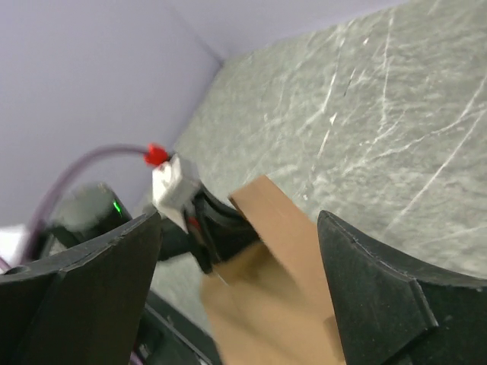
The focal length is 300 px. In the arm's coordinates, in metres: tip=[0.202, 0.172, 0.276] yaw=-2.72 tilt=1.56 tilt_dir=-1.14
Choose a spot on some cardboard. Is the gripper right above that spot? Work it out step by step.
Cardboard: at (266, 299)
Where the gripper would land: (402, 326)
Error right in the image ~ -0.157 m
Error up in the image ~ 0.052 m
Image right, in the arm's axes = (cos(yaw), sin(yaw)) = (cos(-2.72), sin(-2.72)) = (-0.912, -0.409)
Image up, in the arm's axes = (-sin(yaw), cos(yaw)) = (0.409, -0.912)
Move = error right * image right + error up * image up = -0.157 * (-0.912, -0.409) + 0.052 * (0.409, -0.912) = (0.164, 0.017) m
Goal = tip + move = (0.202, 0.172) + (0.164, 0.017) = (0.366, 0.189) m
Length of the move = sqrt(0.164**2 + 0.017**2) = 0.165 m
Lined up (within 0.02 m)? 0.165 >= 0.02, so no
